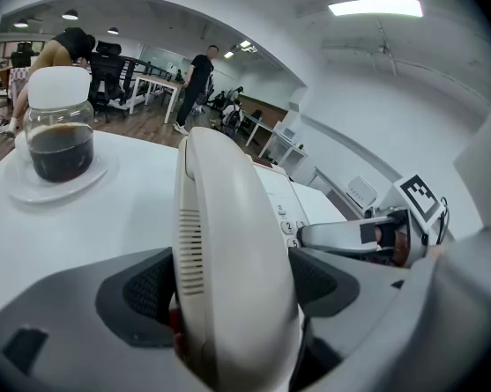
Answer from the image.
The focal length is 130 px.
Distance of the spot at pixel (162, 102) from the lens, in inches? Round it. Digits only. 111
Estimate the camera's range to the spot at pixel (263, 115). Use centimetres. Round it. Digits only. 400
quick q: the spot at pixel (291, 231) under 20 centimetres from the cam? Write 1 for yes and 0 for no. 1
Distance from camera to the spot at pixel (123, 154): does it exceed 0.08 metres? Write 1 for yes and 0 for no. 1
